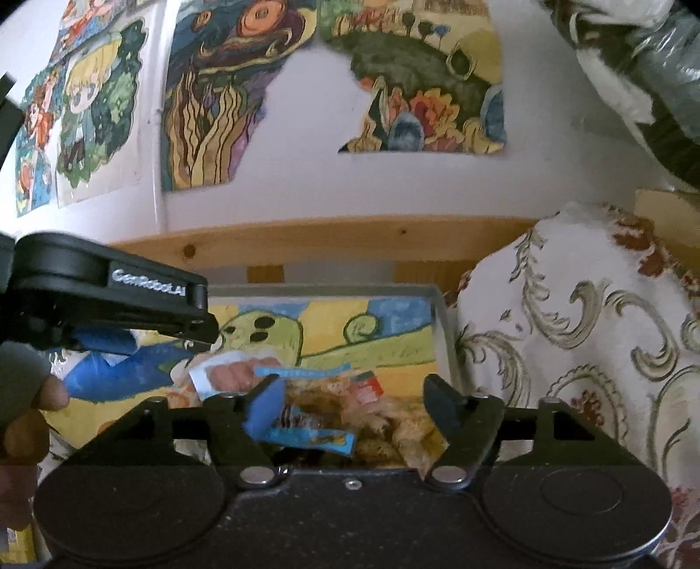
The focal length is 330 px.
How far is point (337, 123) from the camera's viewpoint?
40.1 cm

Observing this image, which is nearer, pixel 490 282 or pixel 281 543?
pixel 281 543

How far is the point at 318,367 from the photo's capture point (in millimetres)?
287

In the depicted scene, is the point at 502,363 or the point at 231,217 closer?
the point at 502,363

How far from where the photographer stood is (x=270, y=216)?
447mm

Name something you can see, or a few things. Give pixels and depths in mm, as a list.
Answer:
- sausage packet (232,377): 231 mm
- tray (442,315): 298 mm

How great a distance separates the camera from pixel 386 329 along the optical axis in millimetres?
320

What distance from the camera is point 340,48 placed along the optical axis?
361 mm

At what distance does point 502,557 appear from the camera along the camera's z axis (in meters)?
0.033

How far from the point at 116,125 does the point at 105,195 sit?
129 millimetres

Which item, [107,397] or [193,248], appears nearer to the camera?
[107,397]

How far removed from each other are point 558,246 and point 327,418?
242 millimetres

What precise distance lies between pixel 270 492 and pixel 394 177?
0.429 meters

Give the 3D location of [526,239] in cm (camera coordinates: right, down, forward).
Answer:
(16.7, -6.0, 28.3)

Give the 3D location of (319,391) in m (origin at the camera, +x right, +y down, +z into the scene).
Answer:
(-0.023, 0.060, 0.211)

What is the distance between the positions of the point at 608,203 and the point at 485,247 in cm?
27.3

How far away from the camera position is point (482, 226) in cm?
36.8

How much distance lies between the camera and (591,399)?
16.3 cm
